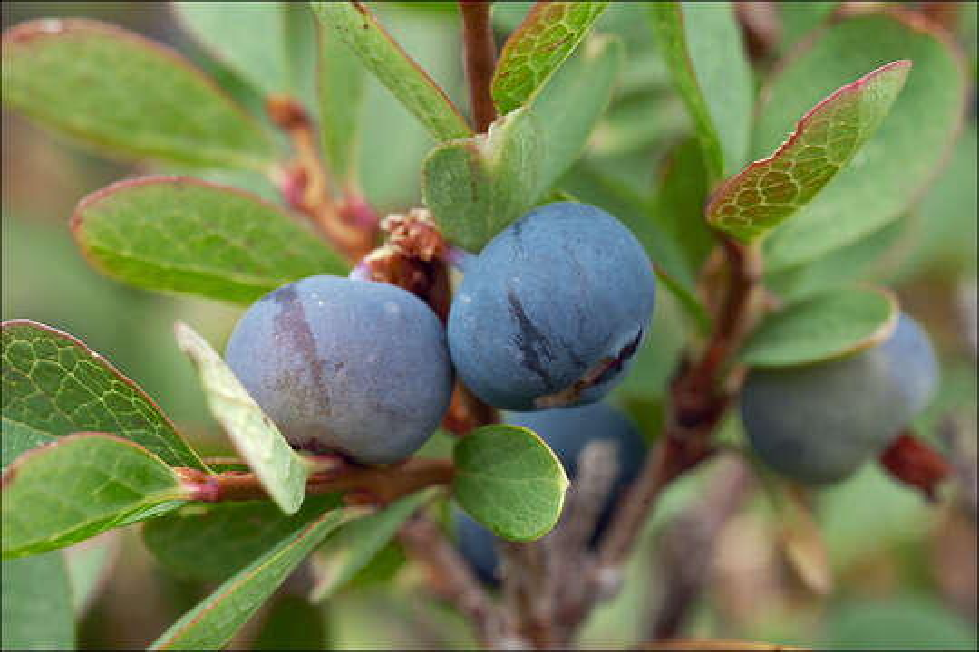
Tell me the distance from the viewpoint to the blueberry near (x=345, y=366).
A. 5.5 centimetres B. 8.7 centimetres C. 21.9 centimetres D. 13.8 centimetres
A.

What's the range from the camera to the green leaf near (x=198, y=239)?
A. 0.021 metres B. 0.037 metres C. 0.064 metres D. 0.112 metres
C.

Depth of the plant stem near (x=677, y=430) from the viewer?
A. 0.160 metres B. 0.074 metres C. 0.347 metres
B.

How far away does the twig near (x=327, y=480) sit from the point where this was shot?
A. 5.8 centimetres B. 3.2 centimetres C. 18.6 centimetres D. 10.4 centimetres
A.

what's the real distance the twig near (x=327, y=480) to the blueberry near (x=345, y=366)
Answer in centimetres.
0.6 centimetres.

